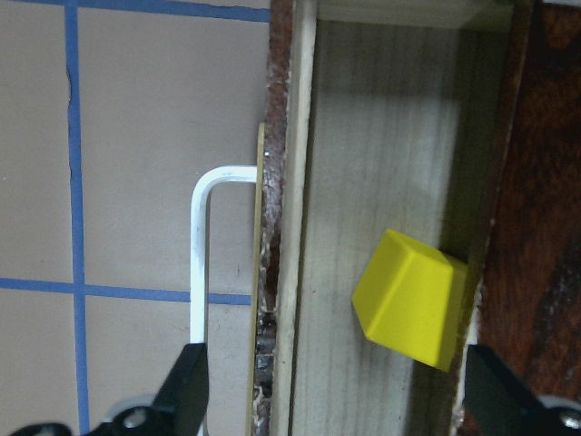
If the jaws kept going straight ahead, would they pass within 2.5 cm of the block? Answer yes or no.

no

how far do the fingers have to go forward to get to the block
In cm, please. Answer in a sentence.

For the fingertips to be even with the block, the arm must advance 4.1 cm.

